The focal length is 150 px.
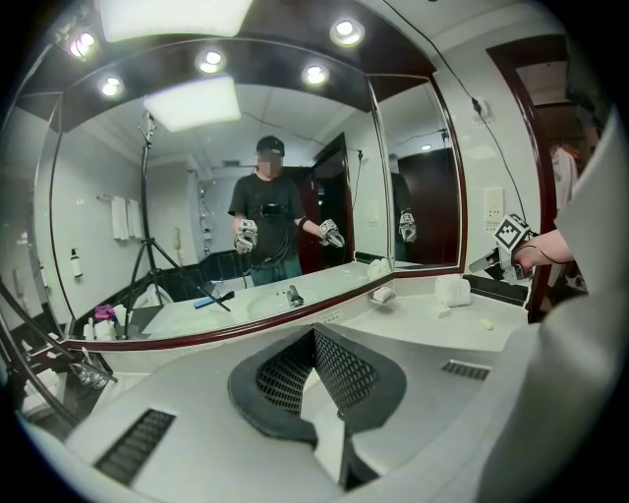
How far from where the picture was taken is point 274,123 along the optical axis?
1.119 m

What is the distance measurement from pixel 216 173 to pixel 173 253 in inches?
48.23

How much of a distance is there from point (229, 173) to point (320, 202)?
1404 mm

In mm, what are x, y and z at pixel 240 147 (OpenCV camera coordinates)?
(-818, -1172, 1425)

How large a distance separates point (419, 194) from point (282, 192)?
0.860m

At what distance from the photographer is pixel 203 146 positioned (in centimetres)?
121.4

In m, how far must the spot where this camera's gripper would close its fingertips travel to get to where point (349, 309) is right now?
0.477

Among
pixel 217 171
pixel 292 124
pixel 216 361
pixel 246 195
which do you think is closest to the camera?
pixel 216 361

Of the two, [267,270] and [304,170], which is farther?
[304,170]

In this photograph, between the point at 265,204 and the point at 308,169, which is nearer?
the point at 265,204

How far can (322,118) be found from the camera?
1106mm

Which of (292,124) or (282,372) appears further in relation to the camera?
(292,124)

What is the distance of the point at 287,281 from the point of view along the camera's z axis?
40.47 inches

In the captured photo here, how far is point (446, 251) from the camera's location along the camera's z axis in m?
0.693

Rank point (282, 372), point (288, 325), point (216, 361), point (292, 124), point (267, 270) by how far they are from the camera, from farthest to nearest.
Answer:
point (292, 124) → point (267, 270) → point (288, 325) → point (216, 361) → point (282, 372)

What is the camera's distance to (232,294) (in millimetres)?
833

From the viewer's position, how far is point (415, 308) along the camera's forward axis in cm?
53.4

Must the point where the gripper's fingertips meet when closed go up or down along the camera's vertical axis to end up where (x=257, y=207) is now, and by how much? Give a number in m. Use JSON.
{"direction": "up", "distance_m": 0.312}

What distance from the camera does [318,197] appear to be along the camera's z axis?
1.863 metres

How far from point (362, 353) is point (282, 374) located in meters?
0.047

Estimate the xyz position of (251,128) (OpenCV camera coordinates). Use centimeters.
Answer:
(-57.4, -115.9, 113.0)

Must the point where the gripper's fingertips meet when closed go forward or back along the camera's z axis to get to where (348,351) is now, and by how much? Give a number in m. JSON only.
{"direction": "back", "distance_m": 0.042}

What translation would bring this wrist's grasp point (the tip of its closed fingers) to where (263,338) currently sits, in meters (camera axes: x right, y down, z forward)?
(-0.150, 0.217, 0.287)

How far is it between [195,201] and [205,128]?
3.000 ft

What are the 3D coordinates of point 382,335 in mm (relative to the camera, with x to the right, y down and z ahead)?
(245, 297, 437)

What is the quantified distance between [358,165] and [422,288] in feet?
3.187

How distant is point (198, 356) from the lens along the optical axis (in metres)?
0.315
